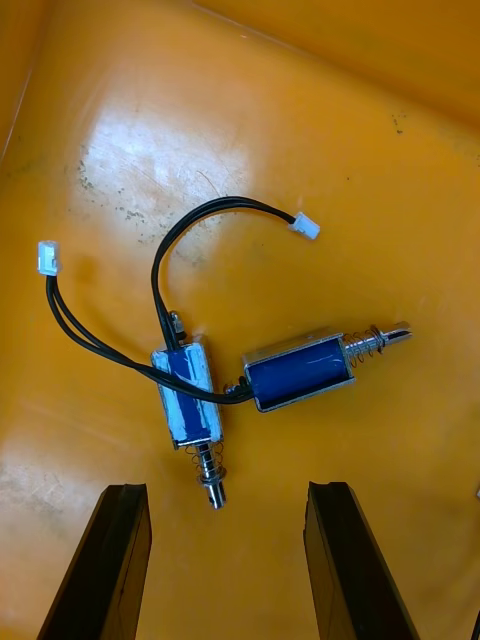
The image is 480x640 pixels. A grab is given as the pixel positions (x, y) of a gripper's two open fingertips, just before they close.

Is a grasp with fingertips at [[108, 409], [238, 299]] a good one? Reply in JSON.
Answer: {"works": true}

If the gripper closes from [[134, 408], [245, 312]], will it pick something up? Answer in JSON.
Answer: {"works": true}

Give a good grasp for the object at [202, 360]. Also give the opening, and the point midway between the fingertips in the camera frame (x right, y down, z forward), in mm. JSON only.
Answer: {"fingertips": [[193, 254], [272, 454]], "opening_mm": 68, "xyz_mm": [1, 15, 121]}

